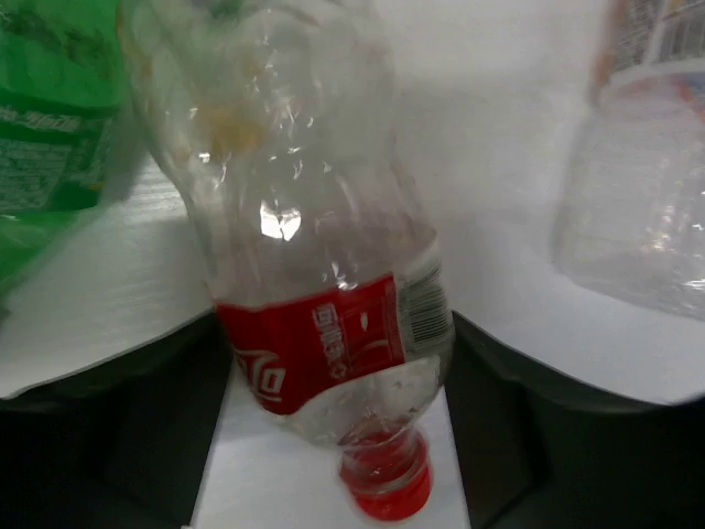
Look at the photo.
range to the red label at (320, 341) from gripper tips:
4 centimetres
